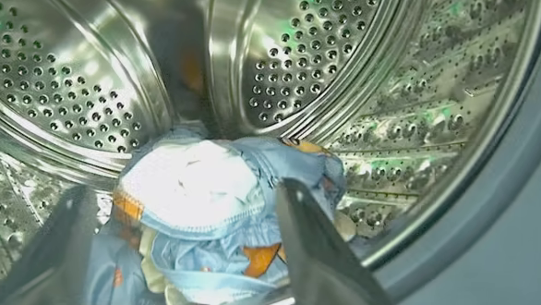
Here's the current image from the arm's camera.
1. What's the range from the camera to the spot at (352, 48)?
A. 88.4 centimetres B. 21.2 centimetres C. 10.4 centimetres D. 43.3 centimetres
D. 43.3 centimetres
2. Who's closer to the camera, the spot at (262, 36) or the clothes near (210, 221)?
A. the spot at (262, 36) B. the clothes near (210, 221)
B. the clothes near (210, 221)
3. Find the distance between the spot at (318, 35) and the camera.
A. 43.5 centimetres B. 78.4 centimetres
A. 43.5 centimetres
4. Is the spot at (334, 14) nearer the camera than the spot at (153, 263), or is it the reverse?
A. the spot at (334, 14) B. the spot at (153, 263)
B. the spot at (153, 263)
